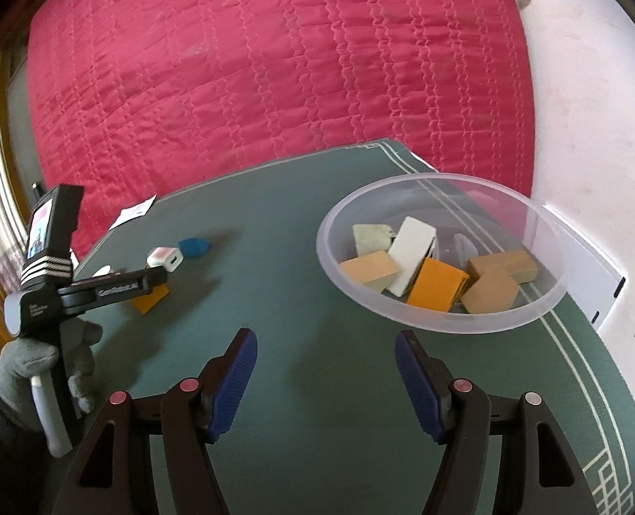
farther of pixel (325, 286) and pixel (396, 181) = pixel (396, 181)
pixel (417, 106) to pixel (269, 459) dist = 0.699 m
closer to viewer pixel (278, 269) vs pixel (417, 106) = pixel (278, 269)
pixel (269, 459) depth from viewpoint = 0.112 m
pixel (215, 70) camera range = 0.473 m
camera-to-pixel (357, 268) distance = 0.196 m
